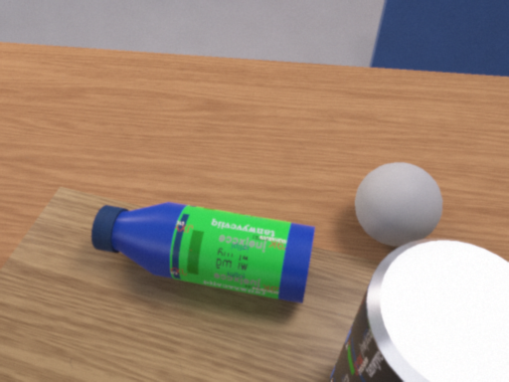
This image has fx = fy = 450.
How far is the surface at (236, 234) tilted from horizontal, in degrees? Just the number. 5
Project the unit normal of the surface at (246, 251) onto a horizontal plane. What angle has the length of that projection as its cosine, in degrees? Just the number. 63
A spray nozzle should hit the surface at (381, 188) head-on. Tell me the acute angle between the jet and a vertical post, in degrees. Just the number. 38
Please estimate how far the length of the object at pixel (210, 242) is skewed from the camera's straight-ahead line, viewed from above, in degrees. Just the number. 78
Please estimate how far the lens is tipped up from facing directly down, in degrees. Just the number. 39
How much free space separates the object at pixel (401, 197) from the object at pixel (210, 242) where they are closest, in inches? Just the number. 1.4
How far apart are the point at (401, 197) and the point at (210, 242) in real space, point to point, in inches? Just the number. 4.8
